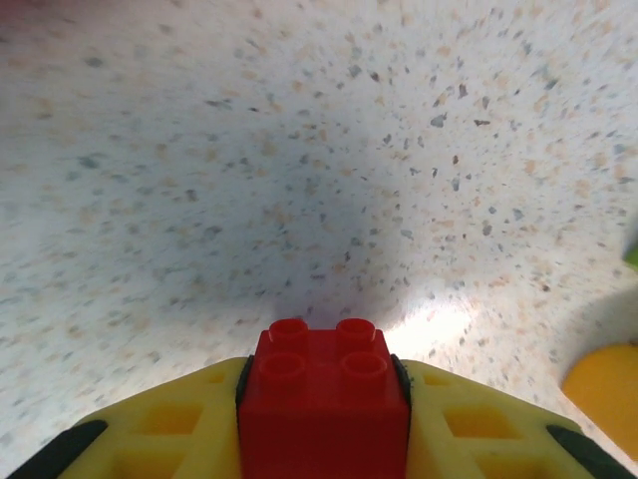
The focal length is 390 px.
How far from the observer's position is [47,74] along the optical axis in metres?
0.102

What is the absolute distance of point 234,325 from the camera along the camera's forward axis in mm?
119

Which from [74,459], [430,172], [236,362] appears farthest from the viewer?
[430,172]

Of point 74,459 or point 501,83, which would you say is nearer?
point 74,459

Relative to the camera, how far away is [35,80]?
0.102 metres

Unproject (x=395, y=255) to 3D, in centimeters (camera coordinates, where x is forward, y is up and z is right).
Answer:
(11.4, -0.5, 2.2)

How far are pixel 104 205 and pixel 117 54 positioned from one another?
0.041 m

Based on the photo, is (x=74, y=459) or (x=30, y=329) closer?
(x=74, y=459)

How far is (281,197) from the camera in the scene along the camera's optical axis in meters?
0.110

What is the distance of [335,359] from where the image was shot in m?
0.086

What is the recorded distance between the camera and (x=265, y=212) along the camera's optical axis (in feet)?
0.364

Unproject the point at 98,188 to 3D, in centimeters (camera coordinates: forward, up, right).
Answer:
(10.9, 1.4, -6.2)

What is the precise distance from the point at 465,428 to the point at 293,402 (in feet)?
0.104

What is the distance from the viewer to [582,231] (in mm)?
114

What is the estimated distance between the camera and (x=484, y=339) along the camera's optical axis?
0.121 metres

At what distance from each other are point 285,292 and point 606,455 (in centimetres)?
8.1

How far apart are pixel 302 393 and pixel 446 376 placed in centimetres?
2.9

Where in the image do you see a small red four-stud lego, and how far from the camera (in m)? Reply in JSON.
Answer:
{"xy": [324, 409], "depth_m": 0.074}
